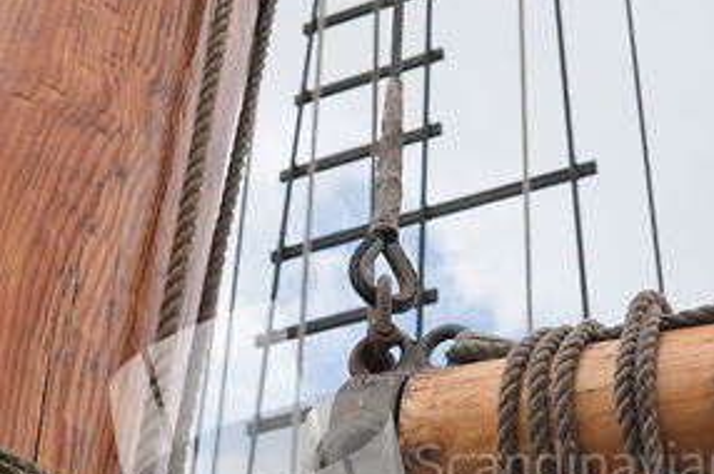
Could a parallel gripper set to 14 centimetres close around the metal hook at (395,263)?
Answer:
Yes
